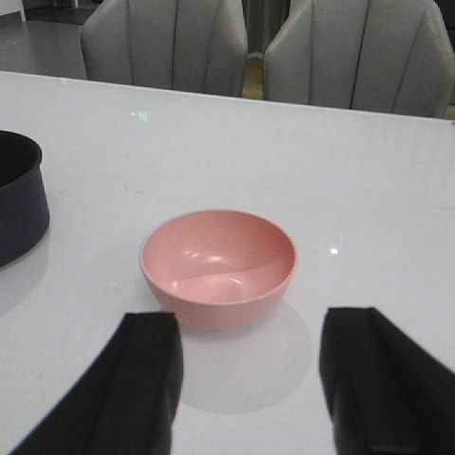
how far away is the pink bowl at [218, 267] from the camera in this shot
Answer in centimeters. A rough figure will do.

45 centimeters

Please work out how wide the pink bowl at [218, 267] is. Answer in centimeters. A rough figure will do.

13 centimeters

